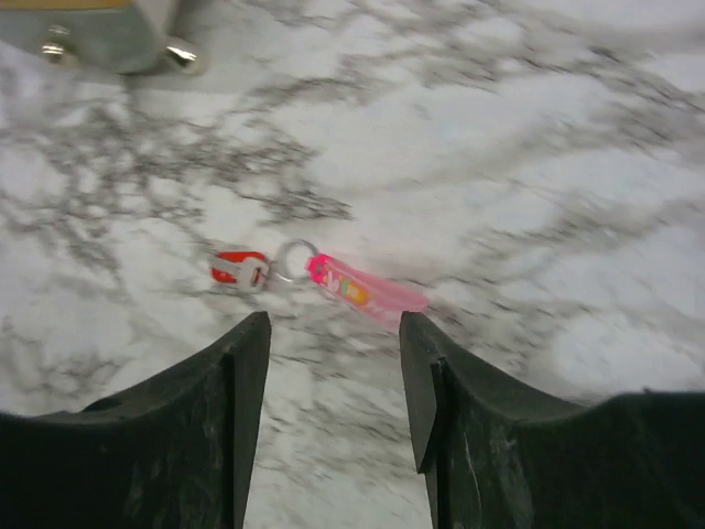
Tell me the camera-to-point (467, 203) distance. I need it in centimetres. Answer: 26.5
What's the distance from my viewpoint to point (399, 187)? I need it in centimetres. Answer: 28.2
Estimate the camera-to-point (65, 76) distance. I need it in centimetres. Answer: 42.1
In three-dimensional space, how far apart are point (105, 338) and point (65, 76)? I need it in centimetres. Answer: 26.8
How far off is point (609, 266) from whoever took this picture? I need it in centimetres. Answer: 23.3
